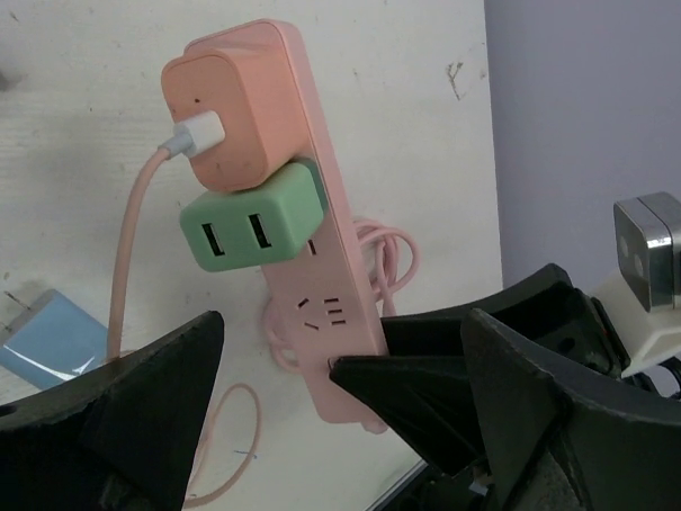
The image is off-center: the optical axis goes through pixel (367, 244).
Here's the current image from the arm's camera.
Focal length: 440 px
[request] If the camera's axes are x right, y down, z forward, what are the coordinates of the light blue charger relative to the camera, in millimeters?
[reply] -162, 52, 227
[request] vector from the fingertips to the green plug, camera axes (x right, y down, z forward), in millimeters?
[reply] -27, -31, -1
